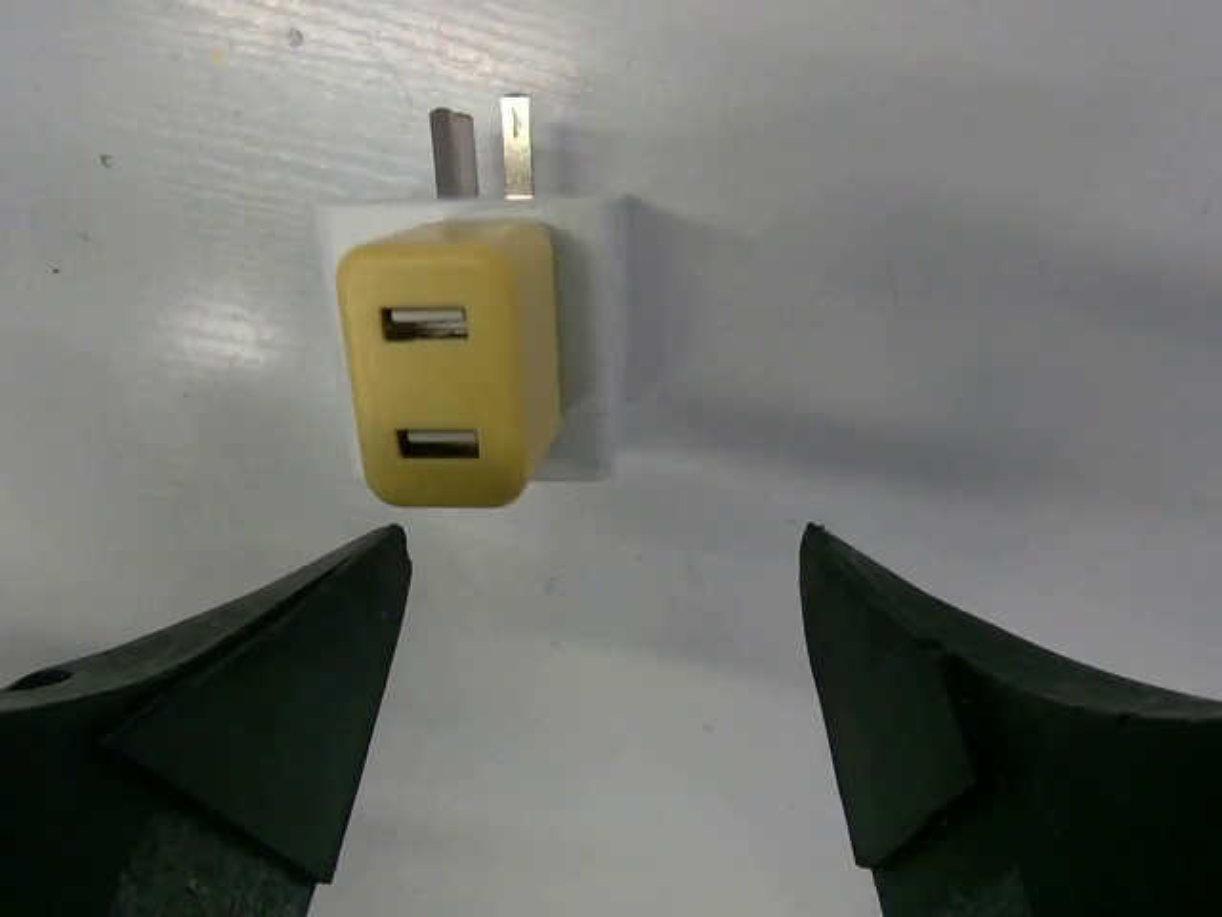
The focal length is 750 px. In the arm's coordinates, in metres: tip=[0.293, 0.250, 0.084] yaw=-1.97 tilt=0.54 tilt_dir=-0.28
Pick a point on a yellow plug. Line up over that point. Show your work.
Yellow plug: pixel (447, 304)
Where the gripper would land: (630, 436)
Gap right in the picture ≈ -0.016 m
Gap up in the picture ≈ 0.053 m
Picture right, in the arm's axes = (cos(yaw), sin(yaw)) = (cos(-1.97), sin(-1.97)) = (-0.389, -0.921)
Picture up, in the arm's axes = (-sin(yaw), cos(yaw)) = (0.921, -0.389)
Move = gap right * picture right + gap up * picture up = -0.016 * (-0.389, -0.921) + 0.053 * (0.921, -0.389) = (0.055, -0.006) m
Target = tip + move = (0.293, 0.250) + (0.055, -0.006) = (0.348, 0.244) m
Length of the move = sqrt(0.055^2 + (-0.006)^2) = 0.055 m
Lined up to begin with (within 0.02 m)? 0.055 >= 0.02, so no
